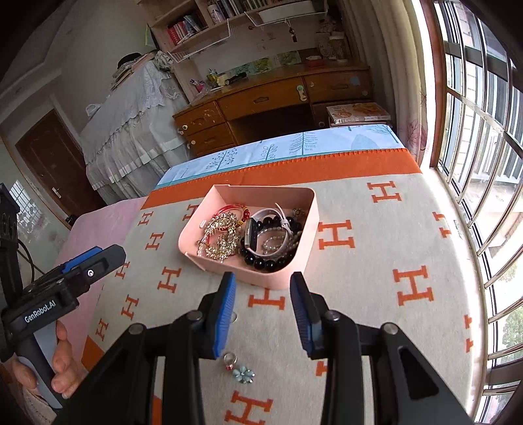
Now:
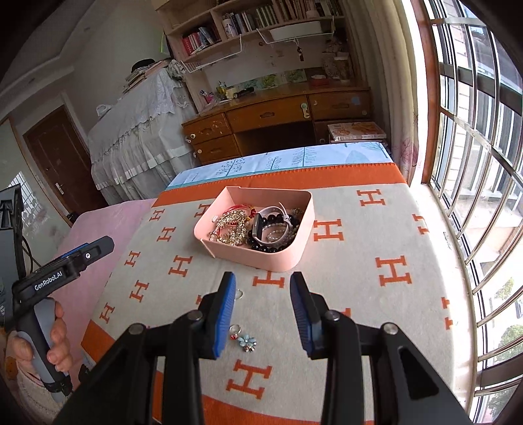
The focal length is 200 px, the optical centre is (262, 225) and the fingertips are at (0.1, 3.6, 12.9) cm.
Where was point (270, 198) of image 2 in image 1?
[265, 197]
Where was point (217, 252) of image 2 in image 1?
[206, 265]
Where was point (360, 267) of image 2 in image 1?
[374, 282]
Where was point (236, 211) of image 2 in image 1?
[226, 214]
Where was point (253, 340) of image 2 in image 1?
[250, 373]
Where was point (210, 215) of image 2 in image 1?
[198, 219]
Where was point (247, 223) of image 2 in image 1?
[239, 228]
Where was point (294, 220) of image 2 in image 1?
[294, 224]
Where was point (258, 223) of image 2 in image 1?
[251, 230]
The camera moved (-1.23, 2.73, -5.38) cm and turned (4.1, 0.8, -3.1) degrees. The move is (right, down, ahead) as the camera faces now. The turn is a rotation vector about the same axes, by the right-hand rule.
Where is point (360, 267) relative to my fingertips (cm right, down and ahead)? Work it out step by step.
In image 1: (374, 282)
Lens distortion: too large to triangulate
Depth ≈ 24.0 cm
Right of the camera ≈ 13.0 cm
Down from the camera ≈ 5.7 cm
Offset = (right, down, depth) - fingertips = (13.0, 5.7, 24.0) - (0.1, 3.6, 12.9) = (12.9, 2.1, 11.1) cm
Between the fingers? no
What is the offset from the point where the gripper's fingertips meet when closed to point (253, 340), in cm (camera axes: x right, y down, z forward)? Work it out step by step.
In image 1: (250, 373)
Lens distortion: too large to triangulate
Depth ≈ 20.8 cm
Right of the camera ≈ -1.1 cm
Down from the camera ≈ 13.6 cm
Offset = (right, down, depth) - fingertips = (-1.1, 13.6, 20.8) - (0.1, 3.6, 12.9) = (-1.2, 10.0, 7.9) cm
Between the fingers? no
